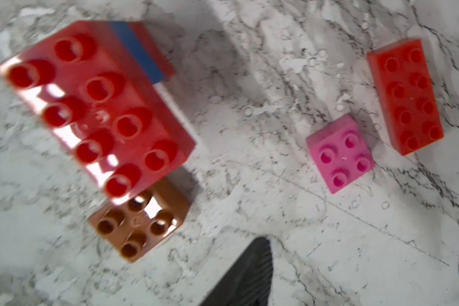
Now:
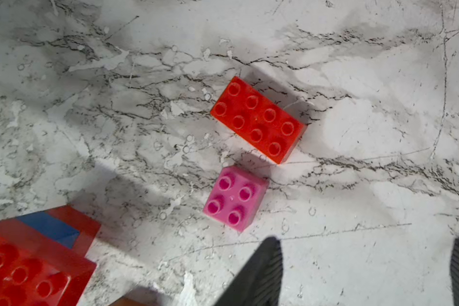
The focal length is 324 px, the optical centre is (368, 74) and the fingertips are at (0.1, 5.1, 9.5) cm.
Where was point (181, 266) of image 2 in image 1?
[237, 174]
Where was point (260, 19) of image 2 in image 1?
out of view
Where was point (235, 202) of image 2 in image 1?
[344, 164]
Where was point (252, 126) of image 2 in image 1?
[407, 106]
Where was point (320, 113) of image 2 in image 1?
[447, 125]
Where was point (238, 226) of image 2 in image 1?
[335, 189]
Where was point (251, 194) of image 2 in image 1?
[366, 169]
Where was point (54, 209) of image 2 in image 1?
[136, 21]
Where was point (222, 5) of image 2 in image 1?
out of view
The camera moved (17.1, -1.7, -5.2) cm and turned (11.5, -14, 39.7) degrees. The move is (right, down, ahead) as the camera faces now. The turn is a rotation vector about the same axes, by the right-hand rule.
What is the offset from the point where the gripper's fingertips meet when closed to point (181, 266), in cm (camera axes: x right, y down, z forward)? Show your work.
In image 1: (237, 174)
Lens distortion: small
With the camera's turn undone = (237, 174) rotated by (-11.5, 14, -39.7) degrees = (428, 281)
Disparity in x = 428 − 181 = 247 px
Pixels from centre = 428 − 368 = 60 px
Depth = (focal length × move right − pixels from centre × move ahead) ÷ disparity = (324 × 17.1 − 60 × (-5.2)) ÷ 247 = (5540.4 − (-312)) ÷ 247 = 5852.4 ÷ 247 = 23.7 cm
Right of the camera ≈ -13.7 cm
Down from the camera ≈ 13.1 cm
From the fingertips = (right, down, depth) − fingertips = (-13.7, 13.1, 23.7) − (0.1, 5.1, 9.5) = (-13.8, 8.0, 14.2) cm
Between the fingers? no
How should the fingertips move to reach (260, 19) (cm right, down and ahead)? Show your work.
In image 1: out of view, so can't triangulate
Depth ≈ 27.3 cm
Right of the camera ≈ -9.1 cm
Down from the camera ≈ -4.3 cm
From the fingertips = (right, down, depth) − fingertips = (-9.1, -4.3, 27.3) − (0.1, 5.1, 9.5) = (-9.2, -9.4, 17.8) cm
Between the fingers? no
